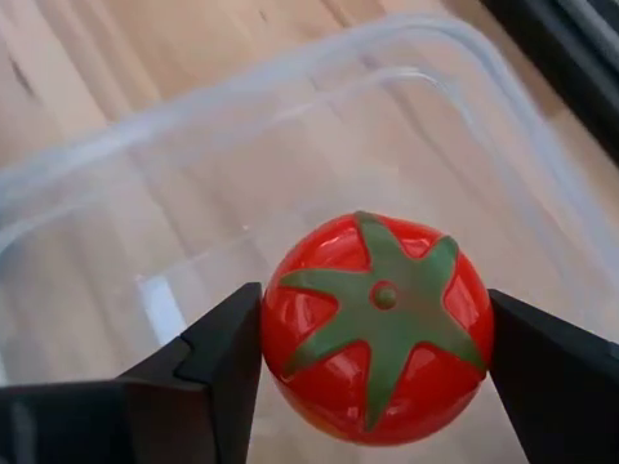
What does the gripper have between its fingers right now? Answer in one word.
Tomato
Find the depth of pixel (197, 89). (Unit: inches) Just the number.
7.6
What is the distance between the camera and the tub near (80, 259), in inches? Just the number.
6.9
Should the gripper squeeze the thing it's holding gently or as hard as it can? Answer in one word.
Gently
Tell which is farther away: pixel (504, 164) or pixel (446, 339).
pixel (504, 164)
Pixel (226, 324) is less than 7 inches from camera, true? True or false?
true
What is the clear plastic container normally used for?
Storing food or small items
